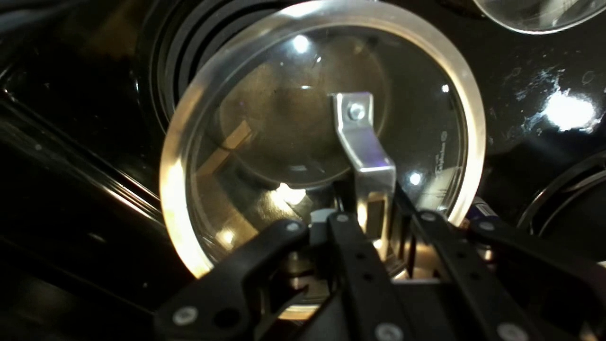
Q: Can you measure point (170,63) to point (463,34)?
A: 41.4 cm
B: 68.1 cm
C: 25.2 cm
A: C
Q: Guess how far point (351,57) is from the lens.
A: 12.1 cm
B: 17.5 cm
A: B
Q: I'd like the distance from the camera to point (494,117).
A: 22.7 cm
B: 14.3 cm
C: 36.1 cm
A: C
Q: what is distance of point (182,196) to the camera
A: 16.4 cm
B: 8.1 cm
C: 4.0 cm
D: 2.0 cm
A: A
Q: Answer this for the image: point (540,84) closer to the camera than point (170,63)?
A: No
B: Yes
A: A
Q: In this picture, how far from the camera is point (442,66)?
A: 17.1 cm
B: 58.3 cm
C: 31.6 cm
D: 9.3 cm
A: A
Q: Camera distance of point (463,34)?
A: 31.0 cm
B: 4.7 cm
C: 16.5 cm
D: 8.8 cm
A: A
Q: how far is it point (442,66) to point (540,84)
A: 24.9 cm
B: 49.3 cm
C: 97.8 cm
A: A
